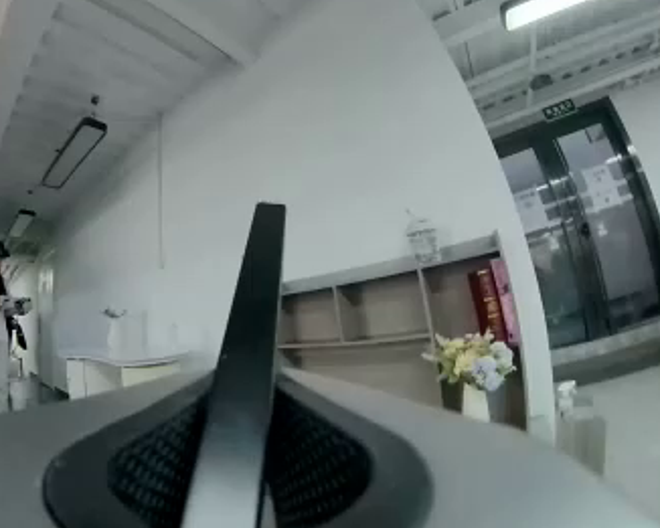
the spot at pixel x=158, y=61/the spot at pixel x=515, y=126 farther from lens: spot at pixel x=515, y=126
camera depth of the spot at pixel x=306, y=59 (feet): 4.6
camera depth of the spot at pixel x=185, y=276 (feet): 5.7
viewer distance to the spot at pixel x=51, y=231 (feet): 11.6
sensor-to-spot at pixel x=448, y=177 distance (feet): 3.6
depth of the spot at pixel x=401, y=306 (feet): 3.8
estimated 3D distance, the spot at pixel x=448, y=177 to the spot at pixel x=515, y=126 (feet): 8.8
